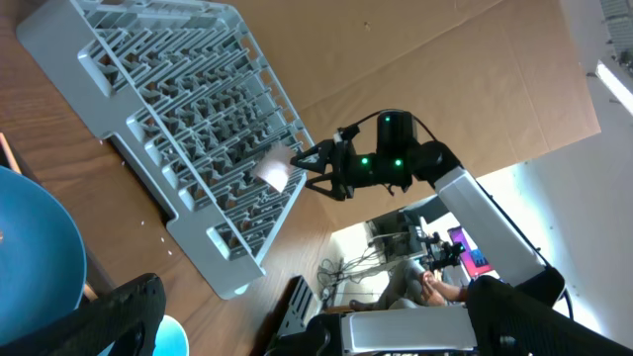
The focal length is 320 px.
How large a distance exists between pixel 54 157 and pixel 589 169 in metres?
4.010

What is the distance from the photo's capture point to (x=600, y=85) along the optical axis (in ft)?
9.454

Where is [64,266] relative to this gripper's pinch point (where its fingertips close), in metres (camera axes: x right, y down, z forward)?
(-0.261, 0.057, 0.233)

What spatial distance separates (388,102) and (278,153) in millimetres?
428

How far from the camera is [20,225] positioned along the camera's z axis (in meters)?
0.323

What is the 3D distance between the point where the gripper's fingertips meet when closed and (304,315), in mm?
657

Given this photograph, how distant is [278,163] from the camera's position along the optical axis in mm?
604

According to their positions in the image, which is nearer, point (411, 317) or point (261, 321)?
point (411, 317)

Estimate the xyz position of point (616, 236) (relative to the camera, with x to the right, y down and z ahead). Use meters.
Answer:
(2.971, 0.582, 3.173)

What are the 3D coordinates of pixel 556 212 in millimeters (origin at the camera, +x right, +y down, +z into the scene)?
(2431, 344, 3256)

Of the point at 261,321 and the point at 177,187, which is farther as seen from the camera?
the point at 261,321

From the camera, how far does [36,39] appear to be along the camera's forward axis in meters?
0.404

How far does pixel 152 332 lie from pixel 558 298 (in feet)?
1.485

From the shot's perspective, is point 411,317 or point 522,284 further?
point 411,317

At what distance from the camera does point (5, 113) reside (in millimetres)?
364

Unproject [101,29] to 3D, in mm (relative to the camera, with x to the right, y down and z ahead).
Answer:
(-331, -227, 483)

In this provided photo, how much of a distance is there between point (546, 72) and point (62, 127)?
99.0 centimetres

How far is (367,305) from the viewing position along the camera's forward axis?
2235 mm

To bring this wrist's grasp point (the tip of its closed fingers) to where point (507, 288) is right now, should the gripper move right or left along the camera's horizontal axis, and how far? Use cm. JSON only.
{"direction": "right", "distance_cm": 5.0}

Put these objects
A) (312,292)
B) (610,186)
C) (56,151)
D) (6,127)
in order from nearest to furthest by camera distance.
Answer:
(6,127), (56,151), (312,292), (610,186)

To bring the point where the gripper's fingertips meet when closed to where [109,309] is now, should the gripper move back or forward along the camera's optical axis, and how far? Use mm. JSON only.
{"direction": "back", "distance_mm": 25}

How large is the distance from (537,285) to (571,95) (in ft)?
2.069

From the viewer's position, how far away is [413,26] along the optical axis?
0.815 meters

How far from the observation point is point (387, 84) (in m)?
0.884

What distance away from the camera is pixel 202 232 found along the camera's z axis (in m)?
0.485

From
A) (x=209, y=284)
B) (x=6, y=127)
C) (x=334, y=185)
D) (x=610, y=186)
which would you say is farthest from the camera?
(x=610, y=186)

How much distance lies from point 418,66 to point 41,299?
86.5 cm
